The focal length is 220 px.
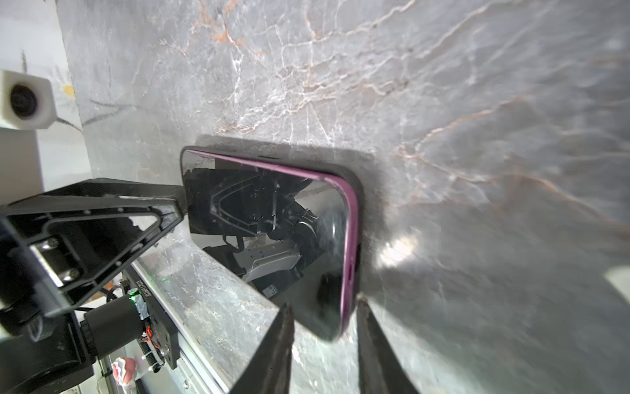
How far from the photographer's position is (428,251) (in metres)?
0.084

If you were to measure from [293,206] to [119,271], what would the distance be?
0.466ft

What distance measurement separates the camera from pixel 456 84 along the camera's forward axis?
7.0 centimetres

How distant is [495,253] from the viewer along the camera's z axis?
0.072 m

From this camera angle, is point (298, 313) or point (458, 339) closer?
point (458, 339)

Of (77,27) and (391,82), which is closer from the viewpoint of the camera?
(391,82)

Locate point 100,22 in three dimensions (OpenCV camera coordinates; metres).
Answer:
(-0.257, -0.179, 0.256)

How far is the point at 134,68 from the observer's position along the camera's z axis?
0.222 metres

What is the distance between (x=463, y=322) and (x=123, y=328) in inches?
16.62

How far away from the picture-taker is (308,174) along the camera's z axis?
95mm

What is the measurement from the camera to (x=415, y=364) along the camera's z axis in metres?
0.096

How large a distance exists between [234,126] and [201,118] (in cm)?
4.2

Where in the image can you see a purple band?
[351,239]

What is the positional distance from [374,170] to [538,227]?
5.3cm

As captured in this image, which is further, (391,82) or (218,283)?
(218,283)

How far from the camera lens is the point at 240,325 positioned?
0.617ft

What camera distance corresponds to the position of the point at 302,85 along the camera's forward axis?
0.344ft

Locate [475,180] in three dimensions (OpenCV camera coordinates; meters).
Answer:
(0.049, -0.003, 0.072)
